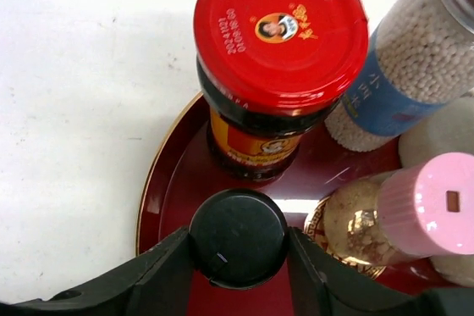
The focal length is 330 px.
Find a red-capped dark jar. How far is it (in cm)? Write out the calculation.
Pixel: (282, 53)
Endpoints: (201, 85), (349, 85)
Size in the image = 349 − 201 = 148 px
Real size ≈ 5.7 cm
Distance from the camera = focal length × real size ÷ size in the image = 330 × 5.7 ÷ 148 = 12.7 cm
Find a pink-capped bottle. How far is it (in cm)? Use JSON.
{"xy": [443, 206], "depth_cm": 14.5}
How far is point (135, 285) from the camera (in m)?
0.081
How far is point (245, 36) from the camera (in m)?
0.118
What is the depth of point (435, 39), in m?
0.138
